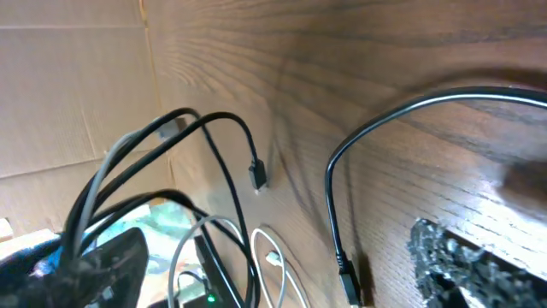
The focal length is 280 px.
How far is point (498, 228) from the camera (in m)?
0.10
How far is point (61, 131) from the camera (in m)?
0.80
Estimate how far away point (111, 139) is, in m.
0.87
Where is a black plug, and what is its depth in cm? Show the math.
Position in the image: (257, 169)
Endpoints: (255, 161), (260, 187)
Apparent size = √((260 − 255)² + (187 − 161)²) = 26 px
Real size ≈ 2.6 cm
Depth = focal length × real size / apparent size = 280 × 2.6 / 26 = 28.0 cm
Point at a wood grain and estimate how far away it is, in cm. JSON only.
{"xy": [302, 64], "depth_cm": 18.0}
